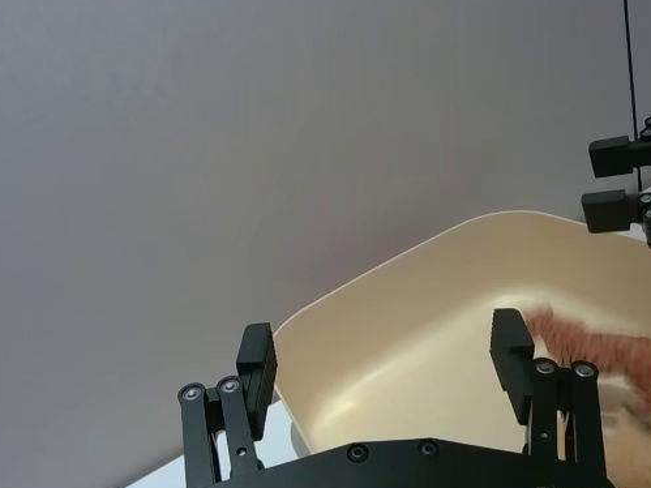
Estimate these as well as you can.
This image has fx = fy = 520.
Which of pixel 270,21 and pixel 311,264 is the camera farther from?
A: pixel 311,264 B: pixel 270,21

A: pixel 311,264

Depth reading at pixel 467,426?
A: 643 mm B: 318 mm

B: 318 mm

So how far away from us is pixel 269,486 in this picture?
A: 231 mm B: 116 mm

B: 116 mm

